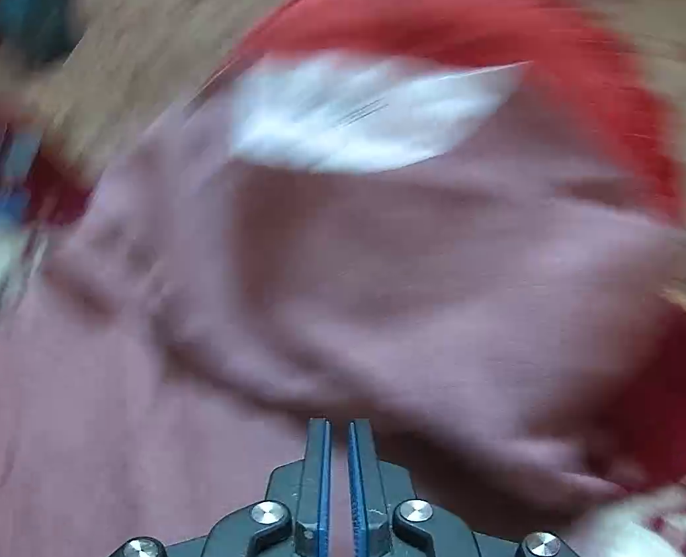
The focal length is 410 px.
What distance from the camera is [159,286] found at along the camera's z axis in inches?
7.36

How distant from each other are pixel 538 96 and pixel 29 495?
1.000ft

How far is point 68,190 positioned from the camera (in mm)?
370

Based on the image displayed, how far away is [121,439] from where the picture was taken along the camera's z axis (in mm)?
140

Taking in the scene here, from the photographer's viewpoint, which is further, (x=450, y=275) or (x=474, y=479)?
(x=450, y=275)

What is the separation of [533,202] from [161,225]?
187mm

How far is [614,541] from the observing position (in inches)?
4.27

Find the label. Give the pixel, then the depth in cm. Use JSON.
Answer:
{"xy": [361, 117], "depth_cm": 20.1}

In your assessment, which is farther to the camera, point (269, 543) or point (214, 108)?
point (214, 108)

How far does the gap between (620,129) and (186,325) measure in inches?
9.58

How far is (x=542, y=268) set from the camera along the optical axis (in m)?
0.151

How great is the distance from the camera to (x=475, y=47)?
191 mm

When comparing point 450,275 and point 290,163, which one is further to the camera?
point 290,163

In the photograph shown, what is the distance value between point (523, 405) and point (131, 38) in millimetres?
675

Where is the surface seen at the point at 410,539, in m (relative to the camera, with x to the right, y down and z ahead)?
(0.014, 0.050, 0.067)

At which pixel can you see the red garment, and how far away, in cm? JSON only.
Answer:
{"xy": [460, 4], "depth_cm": 19.6}

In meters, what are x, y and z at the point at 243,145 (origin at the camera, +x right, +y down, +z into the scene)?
(-0.055, -0.076, 0.217)

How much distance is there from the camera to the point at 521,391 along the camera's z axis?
0.136 m

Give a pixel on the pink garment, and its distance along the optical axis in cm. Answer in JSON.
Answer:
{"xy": [327, 269], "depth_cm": 16.9}

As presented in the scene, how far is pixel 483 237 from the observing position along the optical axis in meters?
0.161
